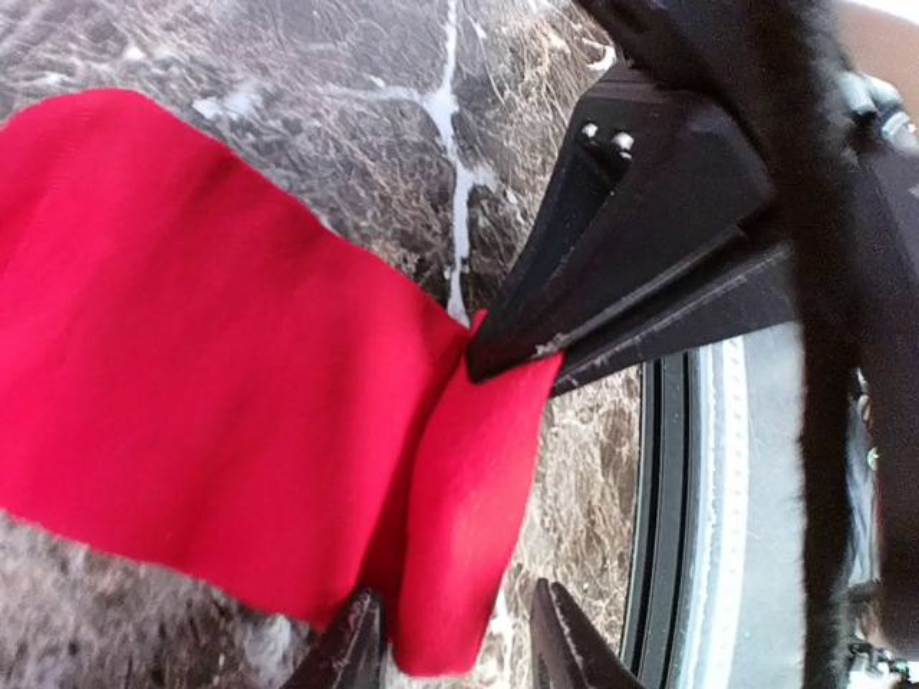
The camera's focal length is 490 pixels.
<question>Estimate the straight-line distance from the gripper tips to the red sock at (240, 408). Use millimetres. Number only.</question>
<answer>58</answer>
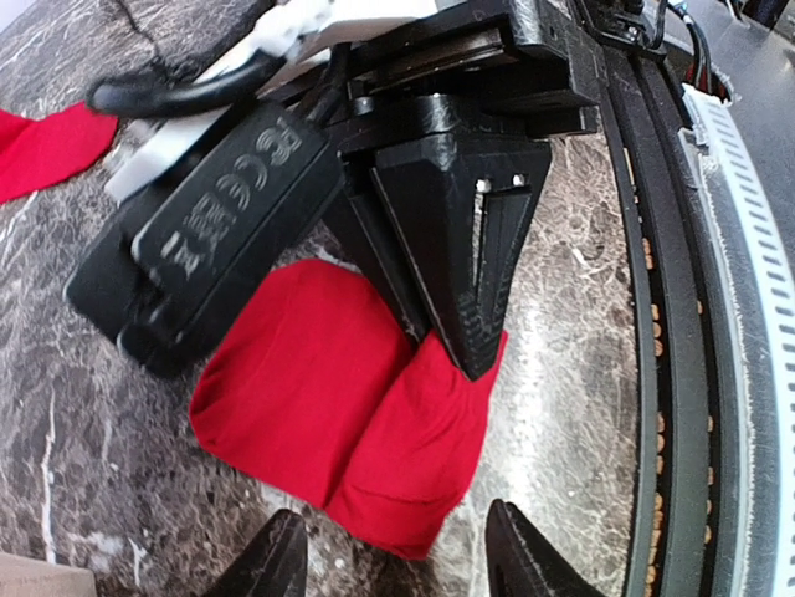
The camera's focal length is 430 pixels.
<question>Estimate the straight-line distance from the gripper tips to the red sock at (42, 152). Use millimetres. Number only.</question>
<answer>297</answer>
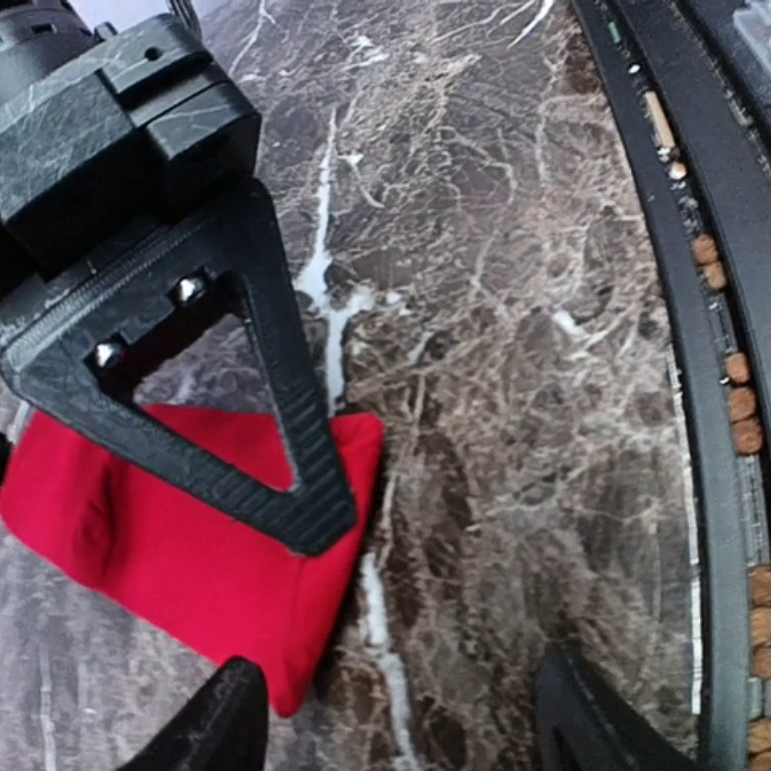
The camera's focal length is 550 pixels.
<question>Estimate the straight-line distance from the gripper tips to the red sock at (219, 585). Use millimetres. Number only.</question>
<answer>85</answer>
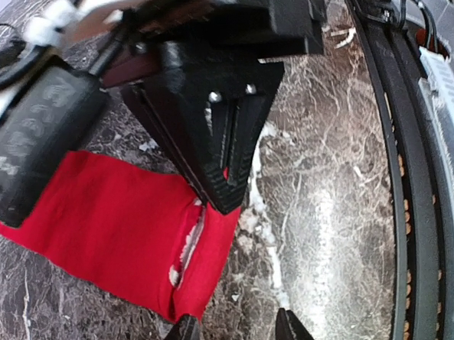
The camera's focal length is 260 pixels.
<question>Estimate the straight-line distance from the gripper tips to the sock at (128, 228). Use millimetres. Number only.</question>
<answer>87</answer>
